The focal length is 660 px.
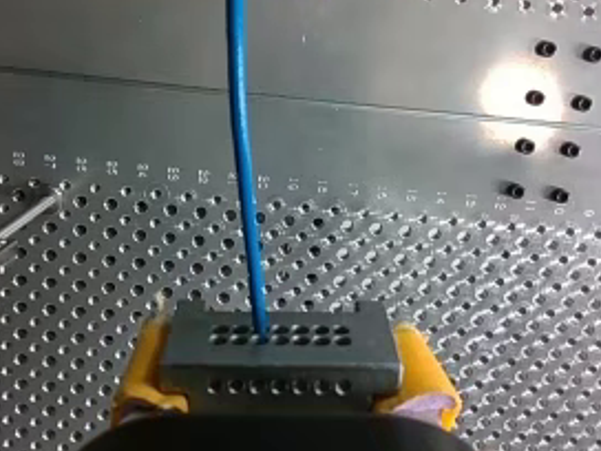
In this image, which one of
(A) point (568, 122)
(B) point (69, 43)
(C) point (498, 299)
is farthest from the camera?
(C) point (498, 299)

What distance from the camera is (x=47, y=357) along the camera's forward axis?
0.467 meters

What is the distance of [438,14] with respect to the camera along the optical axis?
1.374ft

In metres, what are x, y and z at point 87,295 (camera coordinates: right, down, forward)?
(-0.148, 0.048, 0.456)

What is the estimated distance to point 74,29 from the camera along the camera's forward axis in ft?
1.345

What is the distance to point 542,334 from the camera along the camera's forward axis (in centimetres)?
48.1

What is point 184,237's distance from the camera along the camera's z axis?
0.449 meters

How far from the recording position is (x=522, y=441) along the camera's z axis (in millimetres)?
504

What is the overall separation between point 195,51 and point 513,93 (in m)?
0.203

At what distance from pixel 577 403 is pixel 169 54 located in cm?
38.1

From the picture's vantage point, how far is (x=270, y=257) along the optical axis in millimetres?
456

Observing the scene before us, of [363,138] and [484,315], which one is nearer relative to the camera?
[363,138]

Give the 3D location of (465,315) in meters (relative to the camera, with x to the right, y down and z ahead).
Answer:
(0.116, 0.063, 0.474)

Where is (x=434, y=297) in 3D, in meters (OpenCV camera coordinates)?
(0.094, 0.050, 0.469)

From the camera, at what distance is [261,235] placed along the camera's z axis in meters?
0.451

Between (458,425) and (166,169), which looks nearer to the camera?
(166,169)

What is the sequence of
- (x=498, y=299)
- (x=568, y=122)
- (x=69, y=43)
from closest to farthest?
1. (x=69, y=43)
2. (x=568, y=122)
3. (x=498, y=299)

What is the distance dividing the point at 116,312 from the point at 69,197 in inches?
3.40

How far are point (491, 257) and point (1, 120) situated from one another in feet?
1.107

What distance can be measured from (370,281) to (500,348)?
10.9cm

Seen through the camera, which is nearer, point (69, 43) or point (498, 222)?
point (69, 43)

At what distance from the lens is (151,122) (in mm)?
428

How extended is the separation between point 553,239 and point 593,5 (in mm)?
150
